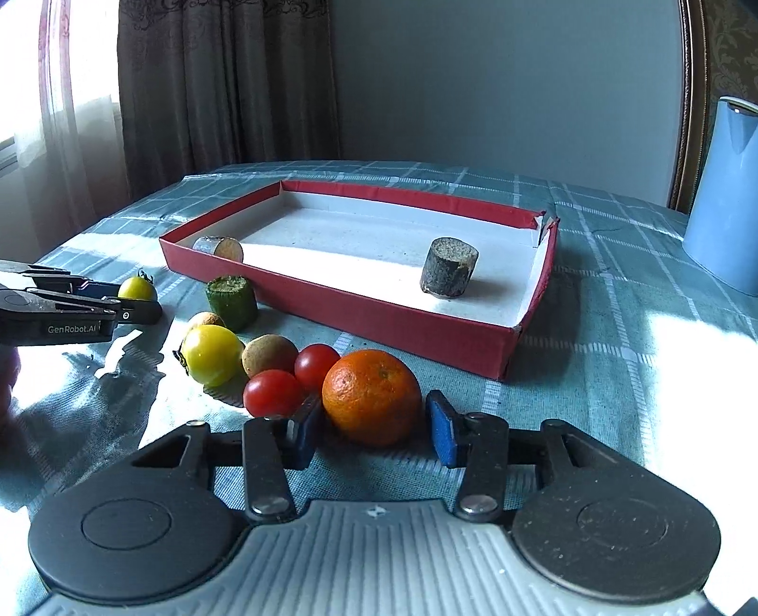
**Question:** If this photo were rotated 180 degrees, would the dark cylinder @ 448,274 end up to the right or left of the green cylinder @ 232,302? Format: JSON
**Answer:** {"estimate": "left"}

**Question:** If the arm carries something sideways from the dark cylinder @ 448,274 to the green cylinder @ 232,302, which direction does it move across the picture, right or left? Format: JSON
**Answer:** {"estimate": "left"}

